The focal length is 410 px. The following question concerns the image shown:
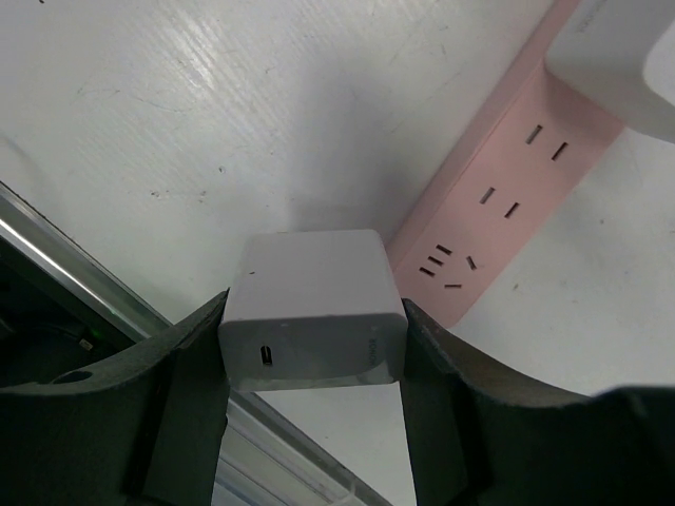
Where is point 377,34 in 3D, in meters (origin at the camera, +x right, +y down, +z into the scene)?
(0.017, -0.090, 0.166)

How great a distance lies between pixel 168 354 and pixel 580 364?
0.776 feet

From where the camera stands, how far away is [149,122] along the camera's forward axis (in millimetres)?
185

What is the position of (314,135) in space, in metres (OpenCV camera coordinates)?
(-0.010, -0.054, 0.185)

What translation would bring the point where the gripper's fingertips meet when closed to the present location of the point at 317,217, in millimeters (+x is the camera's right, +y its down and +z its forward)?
(-3, -36, 54)

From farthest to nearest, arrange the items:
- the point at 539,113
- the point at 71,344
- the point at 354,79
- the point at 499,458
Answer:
1. the point at 71,344
2. the point at 354,79
3. the point at 539,113
4. the point at 499,458

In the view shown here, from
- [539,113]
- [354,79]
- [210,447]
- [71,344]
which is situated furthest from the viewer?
[71,344]

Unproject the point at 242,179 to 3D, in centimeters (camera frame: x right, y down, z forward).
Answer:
(-4.4, -3.6, 19.5)

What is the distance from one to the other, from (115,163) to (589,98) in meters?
0.200

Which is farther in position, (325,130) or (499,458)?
(325,130)

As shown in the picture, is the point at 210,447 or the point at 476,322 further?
the point at 476,322

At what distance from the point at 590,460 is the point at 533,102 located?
0.456 ft

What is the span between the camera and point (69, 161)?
194 mm

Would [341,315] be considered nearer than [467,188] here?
Yes

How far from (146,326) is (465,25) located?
0.221 meters

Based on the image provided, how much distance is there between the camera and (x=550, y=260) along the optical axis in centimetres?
20.9

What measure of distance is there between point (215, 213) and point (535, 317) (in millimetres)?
178

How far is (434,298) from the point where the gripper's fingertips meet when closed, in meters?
0.065

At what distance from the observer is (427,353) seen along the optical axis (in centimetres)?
9.5

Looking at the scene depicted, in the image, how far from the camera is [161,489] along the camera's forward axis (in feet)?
0.264

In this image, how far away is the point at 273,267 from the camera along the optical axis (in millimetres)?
140

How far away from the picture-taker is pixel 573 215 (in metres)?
0.197

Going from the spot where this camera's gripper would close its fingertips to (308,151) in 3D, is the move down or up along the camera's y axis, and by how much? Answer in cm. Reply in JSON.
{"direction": "up", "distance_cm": 6.5}

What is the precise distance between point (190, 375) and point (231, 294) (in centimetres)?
3.6

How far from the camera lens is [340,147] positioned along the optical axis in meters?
0.187

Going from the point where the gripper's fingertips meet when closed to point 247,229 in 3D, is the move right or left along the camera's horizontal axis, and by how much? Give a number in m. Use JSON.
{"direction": "left", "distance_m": 0.039}

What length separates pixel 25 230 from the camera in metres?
0.212
